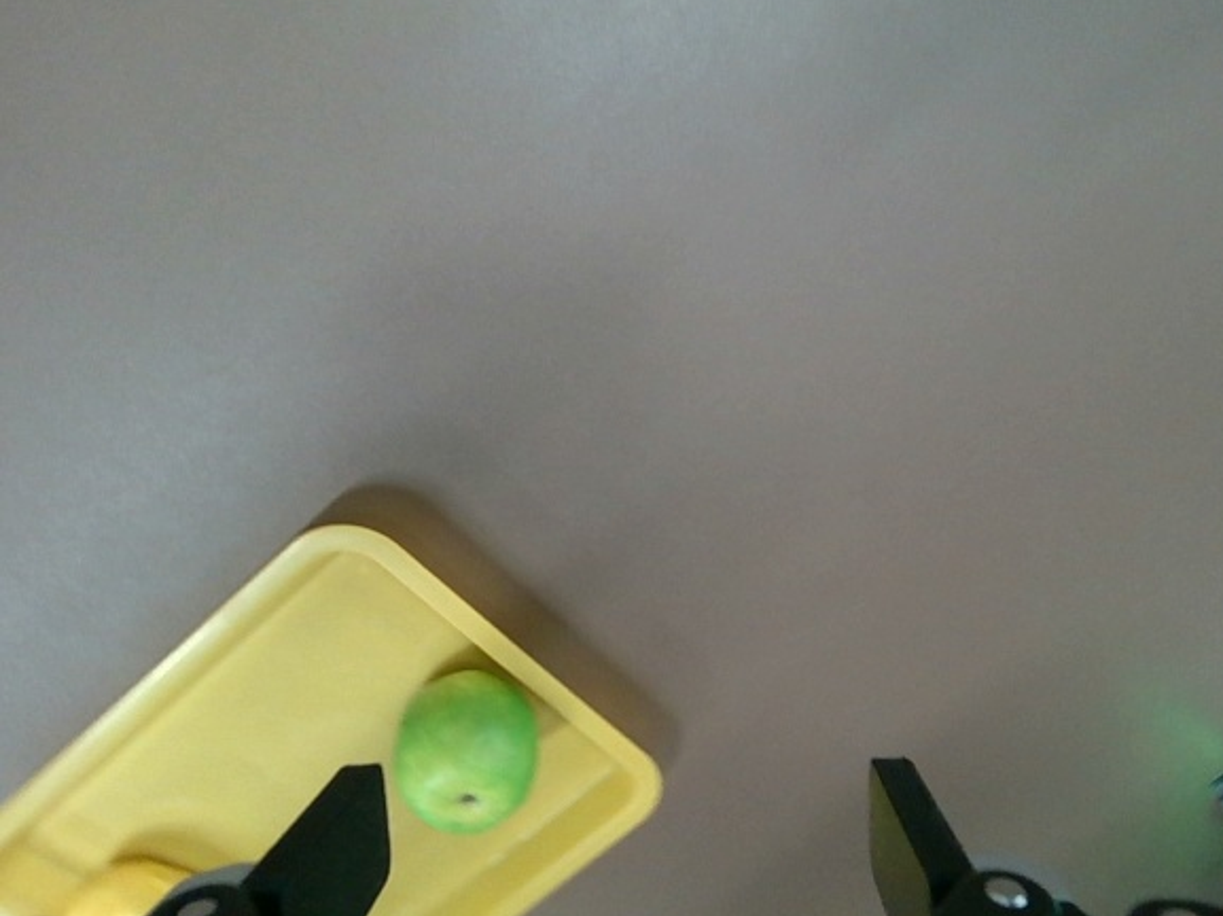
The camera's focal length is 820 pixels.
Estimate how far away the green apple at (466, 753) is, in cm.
42.8
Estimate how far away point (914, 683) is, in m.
0.533
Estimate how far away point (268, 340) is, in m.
0.396
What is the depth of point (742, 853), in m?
0.569
